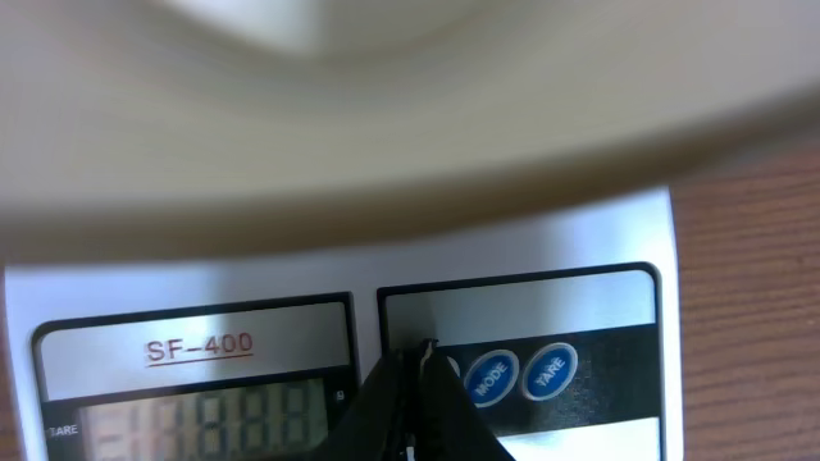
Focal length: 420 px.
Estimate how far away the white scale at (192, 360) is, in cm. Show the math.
True span: about 15.3 cm
Edges: (9, 348), (678, 324)
Span in pixels = sqrt((678 - 9)^2 + (348 - 324)^2) = 669 px
Depth = focal length * true span / span in pixels = 420 * 15.3 / 669 = 9.6 cm
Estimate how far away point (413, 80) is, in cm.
10.5
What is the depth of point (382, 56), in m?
0.10
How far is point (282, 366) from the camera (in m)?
0.09
